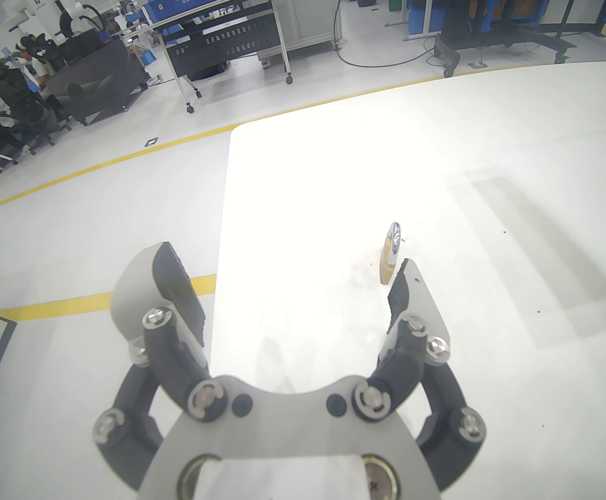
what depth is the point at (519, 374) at 16.9 centimeters
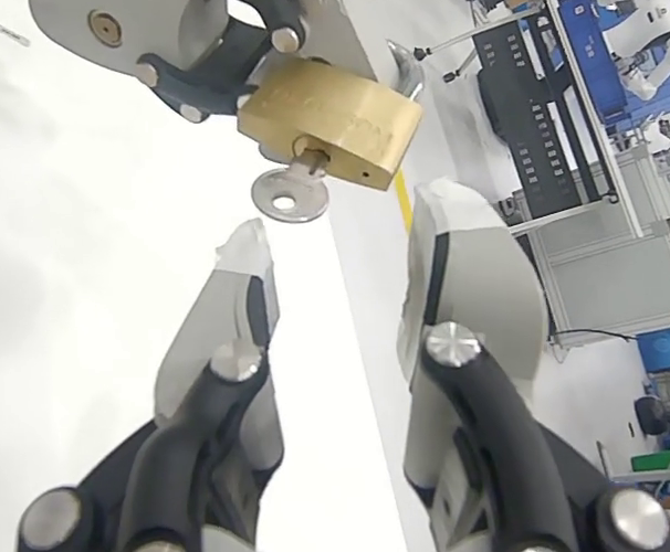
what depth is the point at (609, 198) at 241.3 centimeters
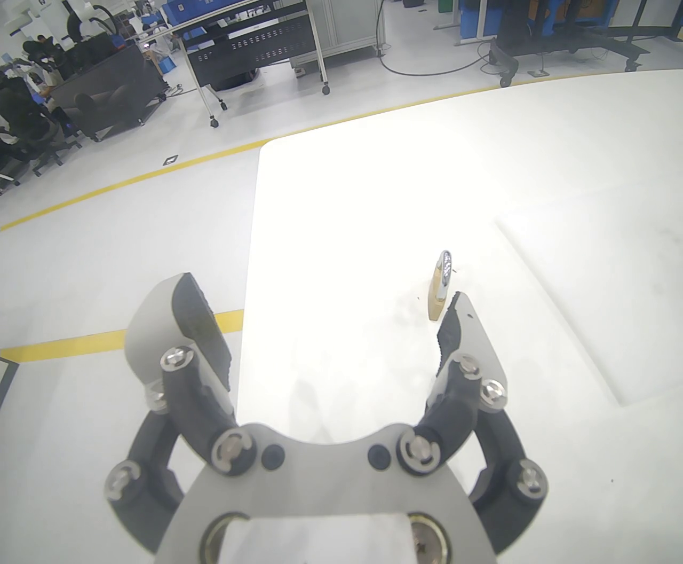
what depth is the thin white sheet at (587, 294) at 21.7 centimeters
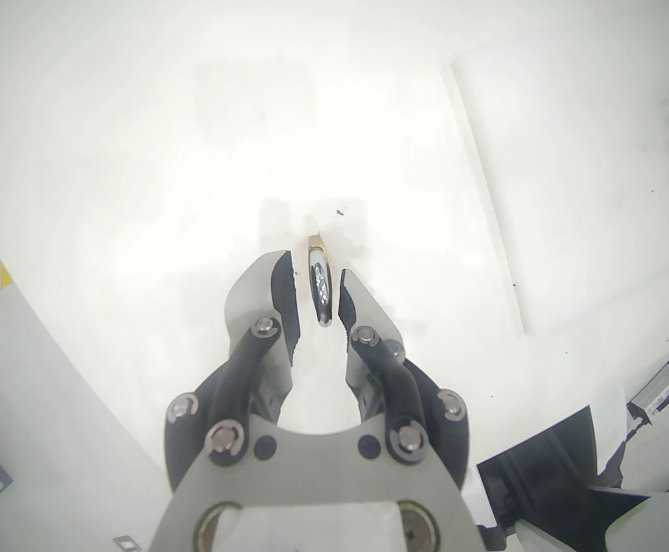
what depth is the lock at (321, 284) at 11.7 centimeters
